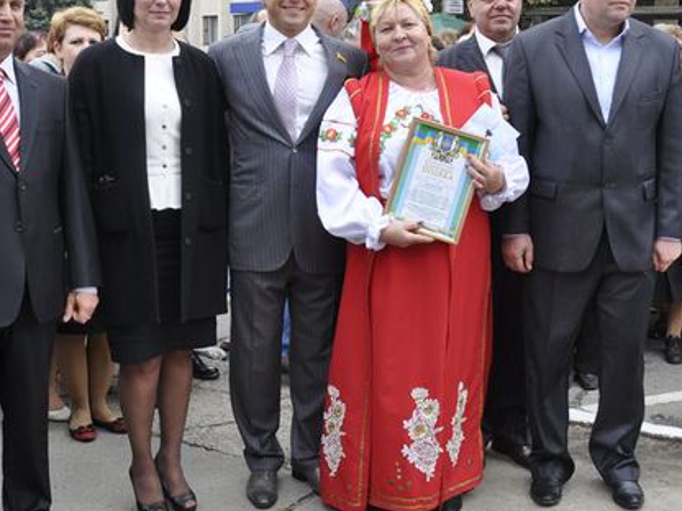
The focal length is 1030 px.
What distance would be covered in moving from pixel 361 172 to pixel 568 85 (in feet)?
2.93

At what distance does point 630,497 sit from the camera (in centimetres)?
411

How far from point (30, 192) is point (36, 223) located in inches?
4.3

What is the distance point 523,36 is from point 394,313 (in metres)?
1.24

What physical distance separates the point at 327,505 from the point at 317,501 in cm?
9

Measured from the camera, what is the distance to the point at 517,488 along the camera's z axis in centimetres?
435

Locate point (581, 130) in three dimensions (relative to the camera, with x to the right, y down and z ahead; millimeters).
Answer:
(946, -493, 4030)

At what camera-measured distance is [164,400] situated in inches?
165

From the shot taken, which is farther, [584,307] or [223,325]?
[223,325]

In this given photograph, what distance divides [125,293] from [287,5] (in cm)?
129

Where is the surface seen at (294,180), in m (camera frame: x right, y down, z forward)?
(-0.18, -0.29, 4.09)

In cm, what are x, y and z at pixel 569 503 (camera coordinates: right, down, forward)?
(94, 102, 418)

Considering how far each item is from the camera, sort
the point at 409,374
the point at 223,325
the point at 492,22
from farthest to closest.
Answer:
1. the point at 223,325
2. the point at 492,22
3. the point at 409,374

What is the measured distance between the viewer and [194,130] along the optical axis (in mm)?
3947

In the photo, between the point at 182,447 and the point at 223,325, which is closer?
the point at 182,447

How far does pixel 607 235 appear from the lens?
4.07m

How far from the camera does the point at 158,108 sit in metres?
3.89

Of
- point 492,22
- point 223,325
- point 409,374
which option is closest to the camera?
point 409,374

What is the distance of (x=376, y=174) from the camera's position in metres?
3.92

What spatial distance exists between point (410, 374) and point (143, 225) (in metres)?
1.15

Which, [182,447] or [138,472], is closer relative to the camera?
[138,472]

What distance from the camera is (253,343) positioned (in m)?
4.30

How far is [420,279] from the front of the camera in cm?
387
